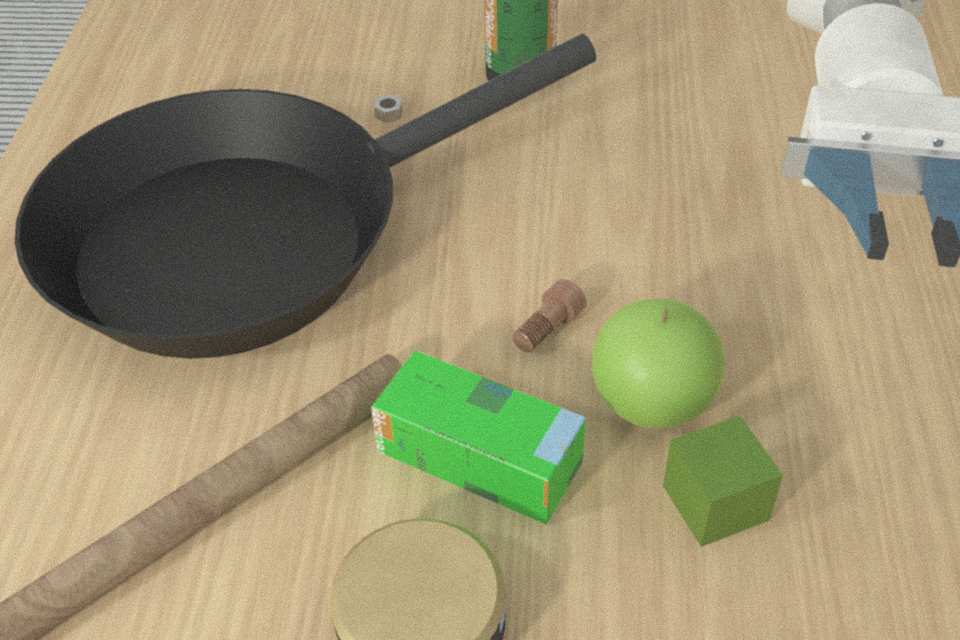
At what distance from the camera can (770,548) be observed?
1.964 ft

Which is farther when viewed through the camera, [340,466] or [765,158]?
[765,158]

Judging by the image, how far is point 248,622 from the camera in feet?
1.890

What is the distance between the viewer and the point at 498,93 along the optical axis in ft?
2.556

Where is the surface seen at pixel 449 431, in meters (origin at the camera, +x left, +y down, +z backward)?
(0.016, 0.059, -0.603)

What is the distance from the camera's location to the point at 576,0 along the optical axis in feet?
3.162

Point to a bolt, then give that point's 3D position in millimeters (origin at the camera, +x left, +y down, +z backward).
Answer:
[551,314], at (-43, -3, -691)

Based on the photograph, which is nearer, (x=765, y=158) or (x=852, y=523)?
(x=852, y=523)

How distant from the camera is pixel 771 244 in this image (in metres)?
0.756

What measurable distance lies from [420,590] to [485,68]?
483 mm

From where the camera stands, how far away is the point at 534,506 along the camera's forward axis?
0.604 meters

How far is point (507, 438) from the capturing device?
599mm

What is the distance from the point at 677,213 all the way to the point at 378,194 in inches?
8.05

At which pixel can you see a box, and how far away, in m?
[480, 435], 0.601 m

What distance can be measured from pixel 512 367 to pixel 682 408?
11.7 centimetres

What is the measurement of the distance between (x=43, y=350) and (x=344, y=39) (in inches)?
14.65

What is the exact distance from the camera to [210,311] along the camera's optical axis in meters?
0.719

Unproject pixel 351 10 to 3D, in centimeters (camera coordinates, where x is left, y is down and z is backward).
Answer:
(10.9, -26.1, -96.1)

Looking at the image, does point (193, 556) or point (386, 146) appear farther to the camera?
point (386, 146)
